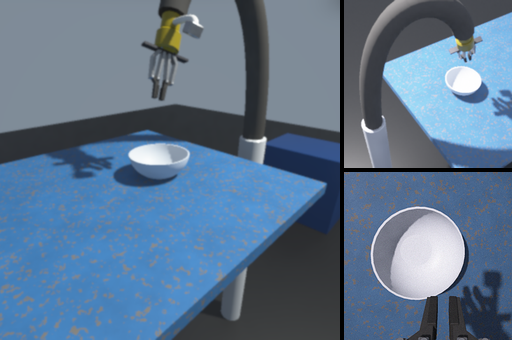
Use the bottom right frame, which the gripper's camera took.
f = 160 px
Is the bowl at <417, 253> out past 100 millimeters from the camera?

Yes.

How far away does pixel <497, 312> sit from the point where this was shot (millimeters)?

406

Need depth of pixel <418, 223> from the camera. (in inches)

12.0

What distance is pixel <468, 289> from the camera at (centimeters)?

37.3

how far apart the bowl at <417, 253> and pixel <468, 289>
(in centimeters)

14.8

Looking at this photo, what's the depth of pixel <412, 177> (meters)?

0.302

